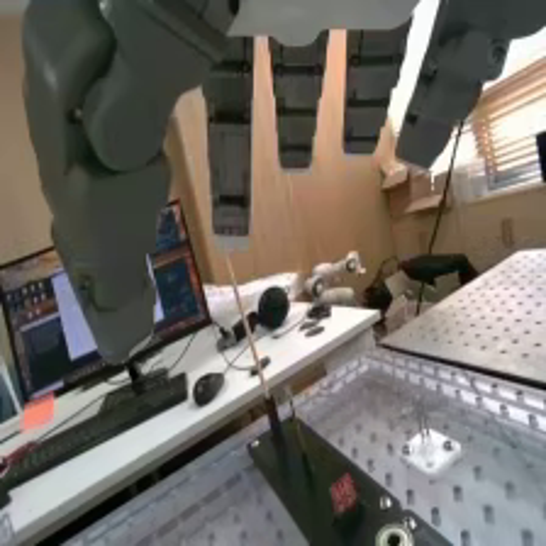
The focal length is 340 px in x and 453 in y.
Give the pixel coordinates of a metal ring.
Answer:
(393, 537)

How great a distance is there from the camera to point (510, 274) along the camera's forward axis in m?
0.61

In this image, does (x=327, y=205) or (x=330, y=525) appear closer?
(x=330, y=525)

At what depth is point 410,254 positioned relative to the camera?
10.774 ft

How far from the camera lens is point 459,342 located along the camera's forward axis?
45.7 centimetres

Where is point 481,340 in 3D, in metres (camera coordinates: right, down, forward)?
(0.272, 0.068, 0.441)

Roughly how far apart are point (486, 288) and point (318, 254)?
7.903 feet

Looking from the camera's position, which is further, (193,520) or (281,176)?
(281,176)

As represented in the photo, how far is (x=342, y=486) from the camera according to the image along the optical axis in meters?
0.27

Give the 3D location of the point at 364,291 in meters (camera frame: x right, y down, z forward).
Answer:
(0.854, 0.143, 3.247)

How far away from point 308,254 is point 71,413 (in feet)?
7.04

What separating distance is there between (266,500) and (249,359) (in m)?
0.62

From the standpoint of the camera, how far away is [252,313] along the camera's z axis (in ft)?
3.98

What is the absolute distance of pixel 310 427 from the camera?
406mm

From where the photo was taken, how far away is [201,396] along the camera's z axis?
0.78 m

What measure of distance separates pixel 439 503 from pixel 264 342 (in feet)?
2.63

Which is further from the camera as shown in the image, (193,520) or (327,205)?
(327,205)

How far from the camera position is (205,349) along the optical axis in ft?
3.94
